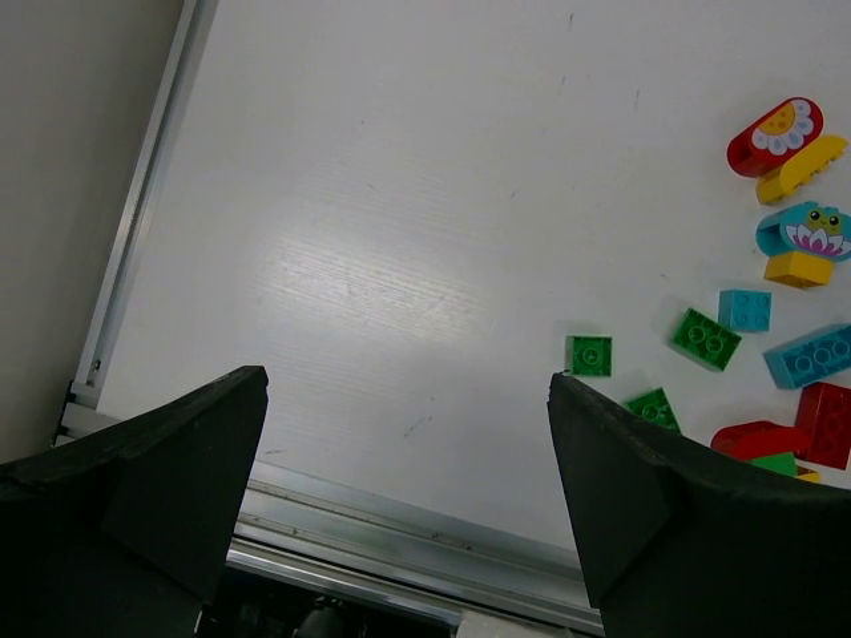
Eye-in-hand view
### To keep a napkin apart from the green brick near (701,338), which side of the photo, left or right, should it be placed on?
left

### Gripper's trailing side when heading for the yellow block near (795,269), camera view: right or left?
left

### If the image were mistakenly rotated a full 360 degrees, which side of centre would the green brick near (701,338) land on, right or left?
right

